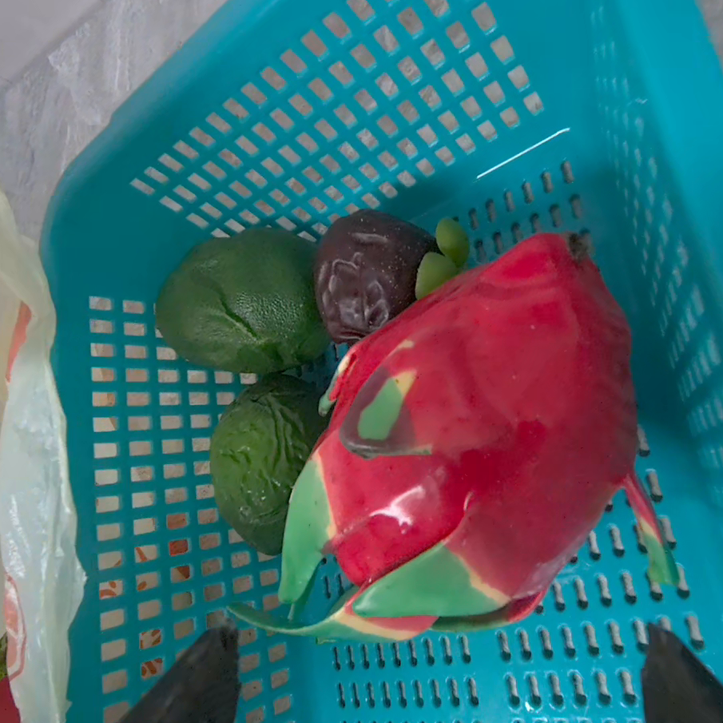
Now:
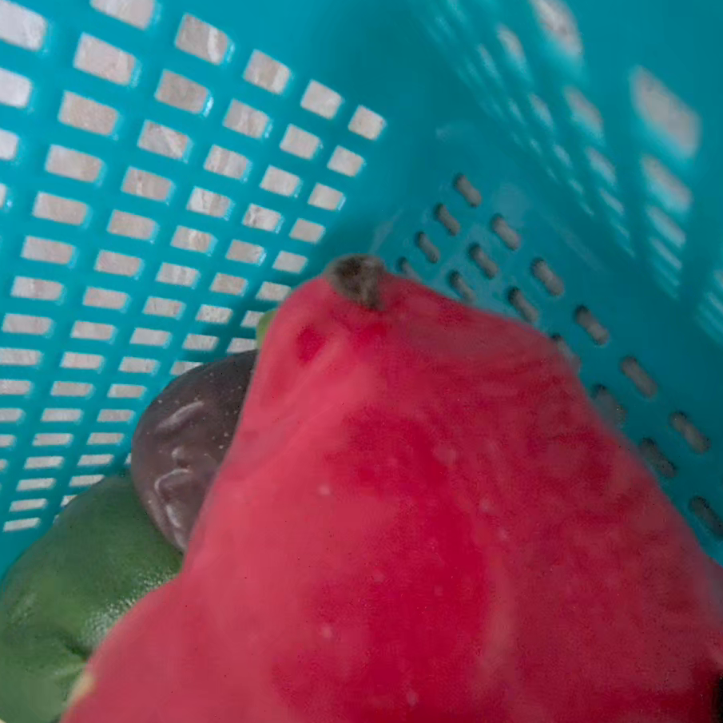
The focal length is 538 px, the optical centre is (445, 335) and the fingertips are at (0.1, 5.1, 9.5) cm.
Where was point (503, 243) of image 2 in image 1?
[572, 213]
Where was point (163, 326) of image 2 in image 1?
[340, 162]
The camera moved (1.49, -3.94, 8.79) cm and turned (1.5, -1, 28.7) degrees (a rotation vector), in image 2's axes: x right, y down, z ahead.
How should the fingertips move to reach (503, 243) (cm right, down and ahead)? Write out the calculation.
Same point in image 1: (572, 213)
Lens distortion: small, but non-square pixels can throw off triangulation
Depth by eye ~ 13.5 cm
Right of the camera ~ 1.5 cm
Down from the camera ~ -2.1 cm
Offset = (right, down, depth) - fingertips = (1.5, -2.1, 13.5) - (0.1, 5.1, 9.5) = (1.4, -7.2, 4.0) cm
Would closing now pinch that exact spot? no
